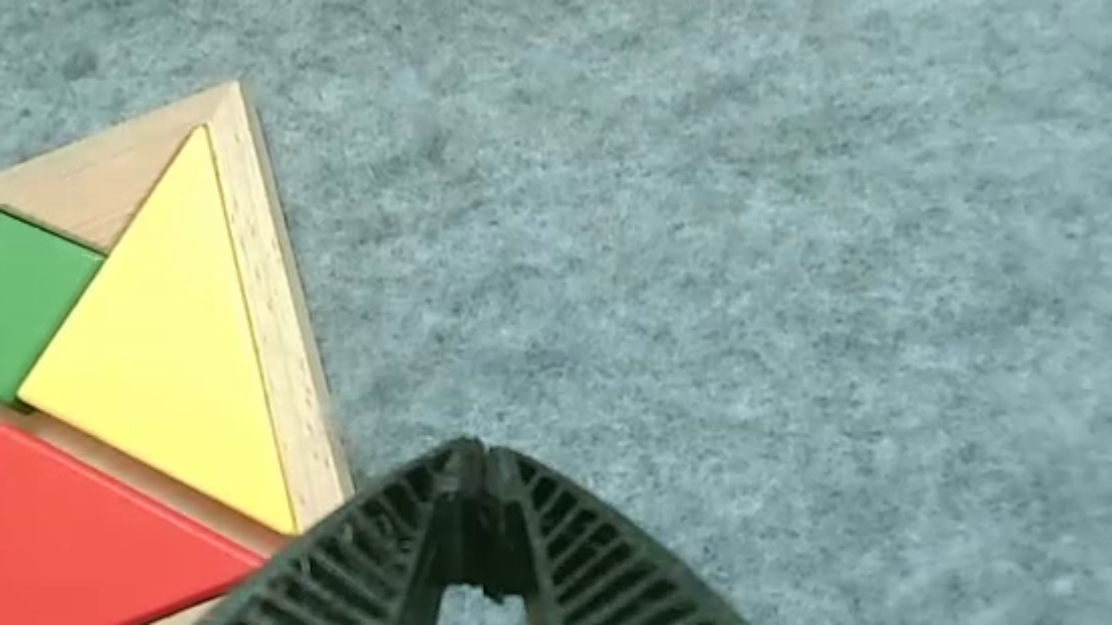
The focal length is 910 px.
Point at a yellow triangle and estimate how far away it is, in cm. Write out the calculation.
Location: (152, 367)
Opposite edges: (27, 379), (249, 329)
Size in the image = sqrt((249 - 27)**2 + (379 - 329)**2) = 228 px
Physical size ~ 4.5 cm
Distance from the camera = focal length * physical size / size in the image = 910 * 4.5 / 228 = 18.0 cm
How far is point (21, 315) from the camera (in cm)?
18.6
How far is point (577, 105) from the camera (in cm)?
19.8
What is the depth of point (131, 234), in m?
0.190
